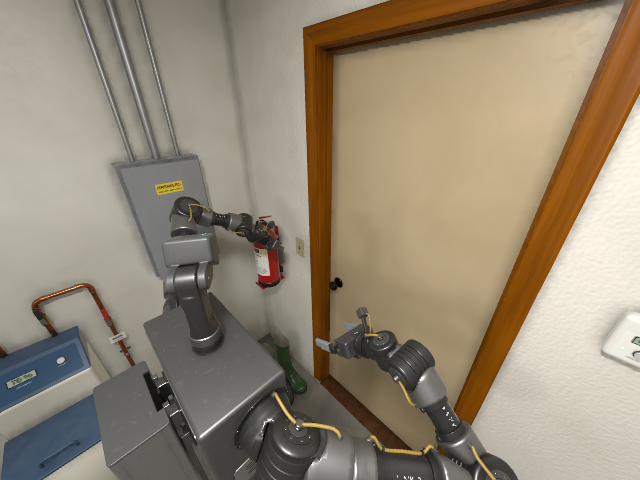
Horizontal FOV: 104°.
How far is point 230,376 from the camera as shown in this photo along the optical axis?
0.50m

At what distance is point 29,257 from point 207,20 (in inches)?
52.83

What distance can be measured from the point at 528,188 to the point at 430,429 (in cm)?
130.9

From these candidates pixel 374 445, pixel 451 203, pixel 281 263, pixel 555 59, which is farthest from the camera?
pixel 281 263

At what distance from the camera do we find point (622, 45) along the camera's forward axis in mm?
468

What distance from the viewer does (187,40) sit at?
1.20 meters

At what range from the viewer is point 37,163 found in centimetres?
99.2

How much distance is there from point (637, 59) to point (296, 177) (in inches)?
43.08

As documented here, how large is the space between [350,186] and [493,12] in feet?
2.27

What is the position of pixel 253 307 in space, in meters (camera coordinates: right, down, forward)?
(-0.548, 0.556, 2.068)

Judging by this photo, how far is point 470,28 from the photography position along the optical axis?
0.68 metres

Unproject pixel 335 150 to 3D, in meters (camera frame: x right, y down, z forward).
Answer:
(0.072, -0.413, 1.158)

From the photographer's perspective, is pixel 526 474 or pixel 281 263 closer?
pixel 526 474

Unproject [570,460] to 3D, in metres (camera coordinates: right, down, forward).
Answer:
(0.794, 0.699, 0.795)

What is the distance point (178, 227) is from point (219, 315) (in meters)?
0.41

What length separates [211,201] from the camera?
1.53 m

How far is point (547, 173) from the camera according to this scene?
2.195 feet

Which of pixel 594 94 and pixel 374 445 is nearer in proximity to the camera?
pixel 374 445

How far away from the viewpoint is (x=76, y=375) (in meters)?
1.11

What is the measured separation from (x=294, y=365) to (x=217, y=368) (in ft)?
5.52

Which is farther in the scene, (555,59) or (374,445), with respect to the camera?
(555,59)

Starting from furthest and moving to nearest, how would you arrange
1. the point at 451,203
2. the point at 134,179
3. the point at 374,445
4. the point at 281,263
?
the point at 281,263, the point at 134,179, the point at 451,203, the point at 374,445

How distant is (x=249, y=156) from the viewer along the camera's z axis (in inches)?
61.30
